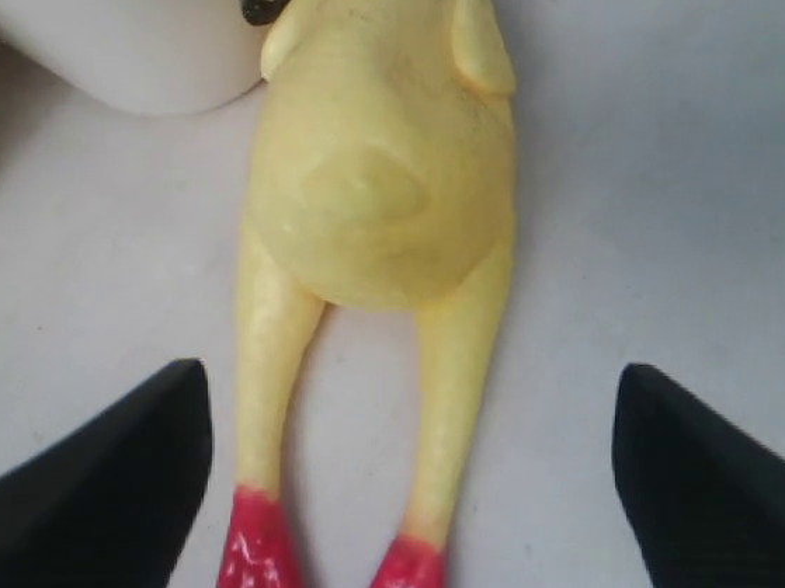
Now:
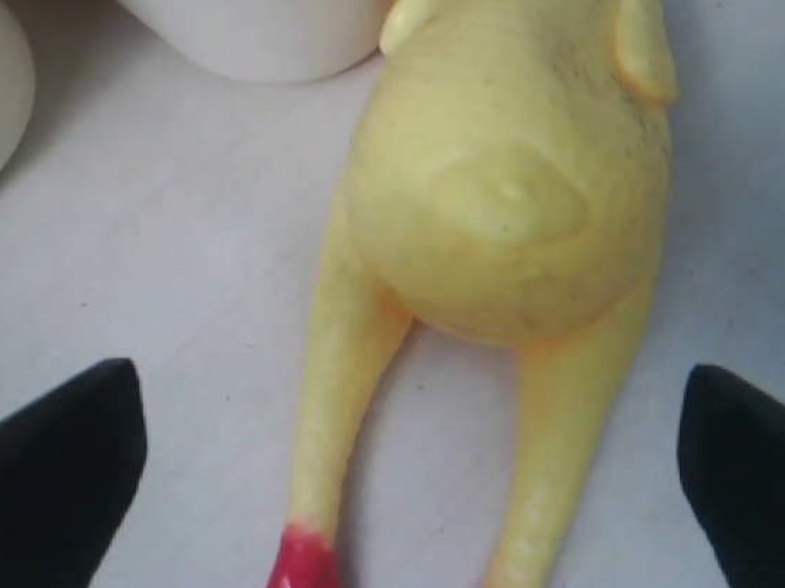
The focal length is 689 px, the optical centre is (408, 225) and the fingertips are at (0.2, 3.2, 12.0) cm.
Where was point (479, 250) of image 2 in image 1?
[347, 234]
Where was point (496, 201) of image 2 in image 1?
[350, 194]
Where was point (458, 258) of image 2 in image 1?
[333, 243]
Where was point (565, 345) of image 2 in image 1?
[444, 305]
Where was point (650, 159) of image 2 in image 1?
[483, 144]
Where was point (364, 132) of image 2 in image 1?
[253, 149]
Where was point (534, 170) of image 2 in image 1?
[377, 165]
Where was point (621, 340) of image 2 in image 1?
[489, 293]
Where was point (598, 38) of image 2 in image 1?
[434, 49]
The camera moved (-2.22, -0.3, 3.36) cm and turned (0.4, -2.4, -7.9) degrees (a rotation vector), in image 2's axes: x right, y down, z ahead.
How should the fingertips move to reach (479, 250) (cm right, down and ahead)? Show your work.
In image 1: (347, 234)
Lens distortion: small
Corrected for the turn = (347, 234) rotated by (-0.4, 2.4, 7.9) degrees = (375, 232)
Parallax in x = 375 - 479 = -104 px
Pixels from centre = 375 - 408 = -33 px
Depth = (focal length * move right - pixels from centre * move ahead) / parallax = (689 * (-2.22) - (-33) * 3.36) / (-104) = (-1529.58 - (-110.88)) / (-104) = -1418.7 / (-104) = 13.6 cm
Right of the camera = (x - centre x) * depth / focal length = (479 - 408) * 13.6 / 689 = 1.4 cm
Down from the camera = (y - centre y) * depth / focal length = (250 - 225) * 13.6 / 689 = 0.5 cm
Offset = (right, down, depth) - fingertips = (1.4, 0.5, 13.6) - (0.2, 3.2, 12.0) = (1.2, -2.7, 1.6) cm
Would the fingertips close on that exact spot? no
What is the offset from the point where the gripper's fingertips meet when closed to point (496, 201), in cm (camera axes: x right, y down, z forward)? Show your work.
In image 1: (350, 194)
Lens distortion: small
Corrected for the turn = (350, 194) rotated by (-0.4, 2.4, 7.9) degrees = (383, 193)
Parallax in x = 383 - 496 = -113 px
Pixels from centre = 383 - 408 = -25 px
Depth = (focal length * move right - pixels from centre * move ahead) / parallax = (689 * (-2.22) - (-25) * 3.36) / (-113) = (-1529.58 - (-84)) / (-113) = -1445.58 / (-113) = 12.8 cm
Right of the camera = (x - centre x) * depth / focal length = (496 - 408) * 12.8 / 689 = 1.6 cm
Down from the camera = (y - centre y) * depth / focal length = (201 - 225) * 12.8 / 689 = -0.4 cm
Offset = (right, down, depth) - fingertips = (1.6, -0.4, 12.8) - (0.2, 3.2, 12.0) = (1.4, -3.6, 0.8) cm
Would the fingertips close on that exact spot? no
